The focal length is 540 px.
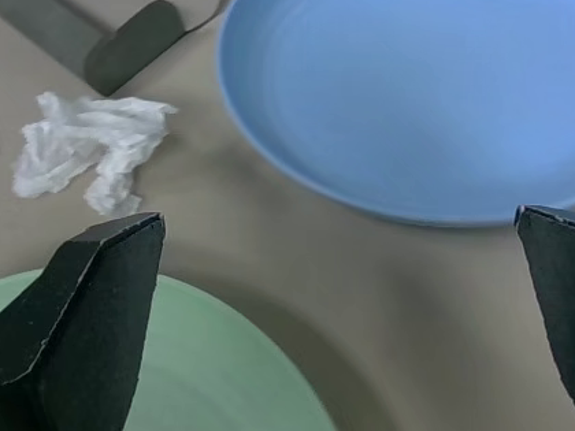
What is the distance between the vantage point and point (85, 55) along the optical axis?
0.768 ft

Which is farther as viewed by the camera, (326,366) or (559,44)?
(559,44)

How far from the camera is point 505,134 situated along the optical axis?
0.201 meters

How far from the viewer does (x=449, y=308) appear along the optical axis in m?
0.172

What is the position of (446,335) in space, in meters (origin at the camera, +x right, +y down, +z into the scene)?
(0.048, 0.036, 0.168)

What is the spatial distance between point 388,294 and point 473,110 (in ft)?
0.278

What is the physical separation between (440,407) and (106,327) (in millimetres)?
115

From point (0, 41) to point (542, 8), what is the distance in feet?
0.851

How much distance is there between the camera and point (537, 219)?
0.324 feet

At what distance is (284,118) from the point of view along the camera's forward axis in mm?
213

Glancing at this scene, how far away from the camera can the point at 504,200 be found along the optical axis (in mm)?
186

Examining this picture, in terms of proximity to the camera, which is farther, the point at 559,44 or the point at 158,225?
the point at 559,44

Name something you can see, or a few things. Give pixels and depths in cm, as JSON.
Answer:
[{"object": "tissue", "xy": [91, 148], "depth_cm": 21.1}]

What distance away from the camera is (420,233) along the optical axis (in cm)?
18.6

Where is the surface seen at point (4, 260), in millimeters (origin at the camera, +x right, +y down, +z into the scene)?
(-105, 17, 200)

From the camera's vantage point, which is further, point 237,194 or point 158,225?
point 237,194

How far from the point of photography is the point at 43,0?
0.255 meters

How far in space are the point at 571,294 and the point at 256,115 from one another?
14.4 cm
